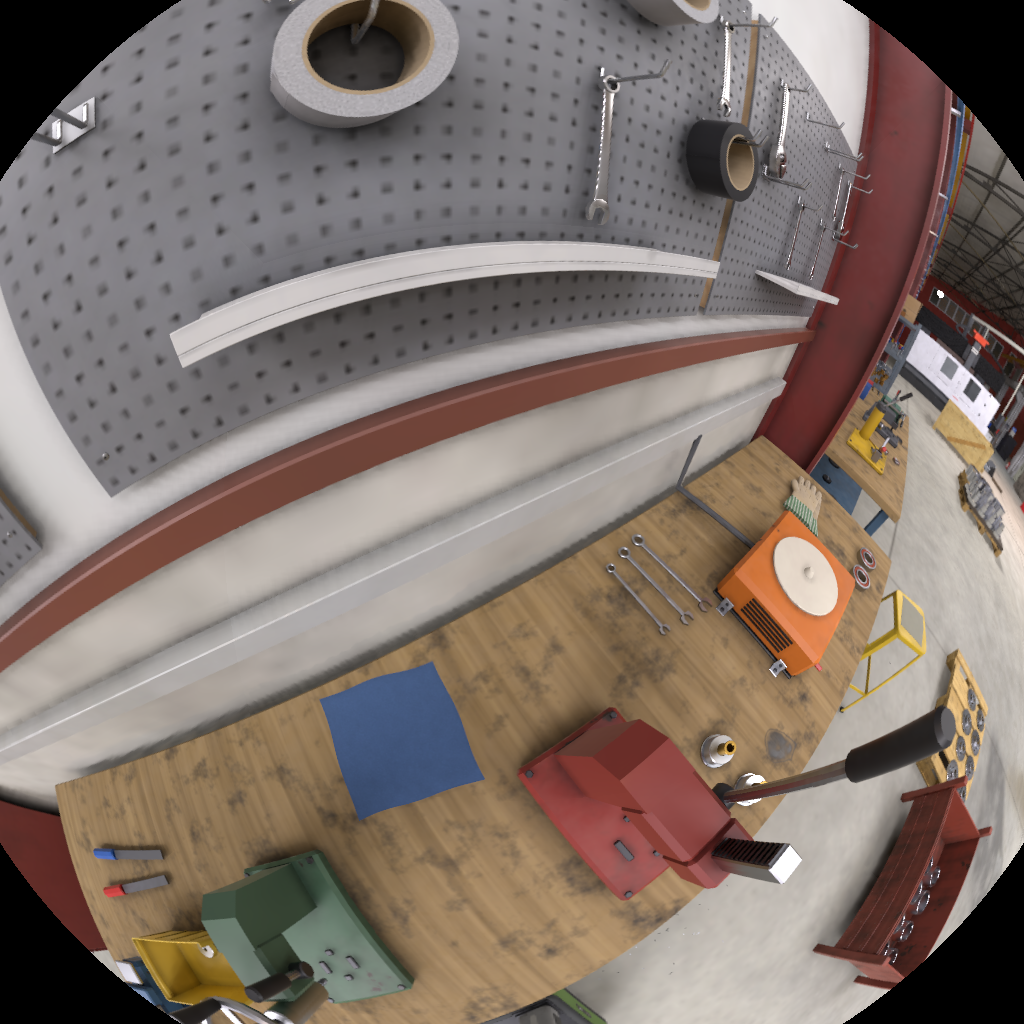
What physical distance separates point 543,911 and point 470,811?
0.234 meters

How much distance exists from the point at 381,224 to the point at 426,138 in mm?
82

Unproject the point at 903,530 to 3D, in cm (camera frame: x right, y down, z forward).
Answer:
(388.5, 18.4, 214.8)

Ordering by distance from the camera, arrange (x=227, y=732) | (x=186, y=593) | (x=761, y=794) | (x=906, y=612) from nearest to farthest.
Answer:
(x=761, y=794)
(x=186, y=593)
(x=227, y=732)
(x=906, y=612)

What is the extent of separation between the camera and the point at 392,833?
16.71 inches

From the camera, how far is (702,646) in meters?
0.675

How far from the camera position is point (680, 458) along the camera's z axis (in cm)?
96.1

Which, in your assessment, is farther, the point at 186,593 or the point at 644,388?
the point at 644,388

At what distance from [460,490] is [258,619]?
0.352 m

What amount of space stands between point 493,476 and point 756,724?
28.64 inches

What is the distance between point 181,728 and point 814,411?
2.254 metres

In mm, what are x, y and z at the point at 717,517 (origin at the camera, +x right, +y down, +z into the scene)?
(536, 14, 857)

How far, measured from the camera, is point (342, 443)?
329 millimetres

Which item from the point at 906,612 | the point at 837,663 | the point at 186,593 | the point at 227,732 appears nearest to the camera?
the point at 186,593

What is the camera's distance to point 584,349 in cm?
46.7

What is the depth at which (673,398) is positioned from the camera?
0.703 m

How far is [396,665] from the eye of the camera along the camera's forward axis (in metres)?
0.630

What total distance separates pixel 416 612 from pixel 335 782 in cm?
37.8

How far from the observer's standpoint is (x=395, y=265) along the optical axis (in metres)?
0.167

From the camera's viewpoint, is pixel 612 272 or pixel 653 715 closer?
pixel 612 272

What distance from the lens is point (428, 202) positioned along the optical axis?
0.215 meters

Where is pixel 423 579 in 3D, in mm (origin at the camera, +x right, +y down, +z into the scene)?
(-158, 120, 635)

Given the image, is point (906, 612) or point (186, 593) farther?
point (906, 612)
